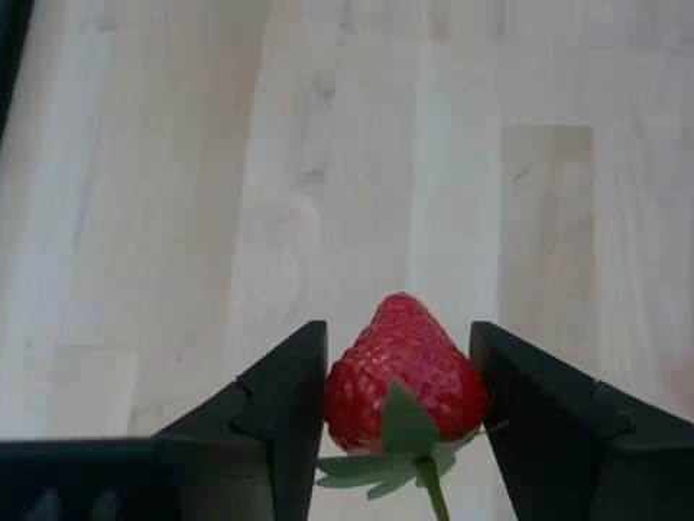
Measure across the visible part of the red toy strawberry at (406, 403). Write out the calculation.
True size ≈ 3.0 cm
Edge pixels: (327, 377), (475, 427)
Size in pixels = √((475 − 327)² + (427 − 377)²) = 156 px
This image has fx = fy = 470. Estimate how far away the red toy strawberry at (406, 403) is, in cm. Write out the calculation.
Depth = focal length × true size / size in pixels = 470 × 3.0 / 156 = 9.0 cm
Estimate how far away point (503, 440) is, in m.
0.089
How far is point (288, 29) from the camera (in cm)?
28.1
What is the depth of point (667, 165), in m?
0.240
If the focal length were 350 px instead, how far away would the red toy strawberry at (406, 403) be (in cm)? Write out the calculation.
Depth = focal length × true size / size in pixels = 350 × 3.0 / 156 = 6.7 cm
